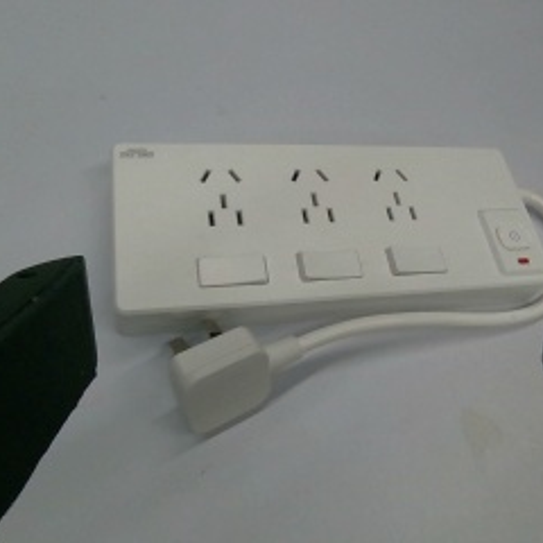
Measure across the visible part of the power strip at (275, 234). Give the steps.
Physical size ≈ 20.7 cm
Opposite edges: (116, 240), (532, 226)
Size in pixels = √((532 - 116)² + (240 - 226)²) = 416 px
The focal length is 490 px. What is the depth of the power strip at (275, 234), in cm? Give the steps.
Distance = focal length × physical size / size in pixels = 490 × 20.7 / 416 = 24.4 cm
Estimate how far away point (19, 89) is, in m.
0.259
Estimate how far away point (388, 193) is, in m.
0.246
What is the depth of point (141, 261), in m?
0.205
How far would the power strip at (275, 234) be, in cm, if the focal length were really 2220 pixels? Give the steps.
Distance = focal length × physical size / size in pixels = 2220 × 20.7 / 416 = 110.5 cm
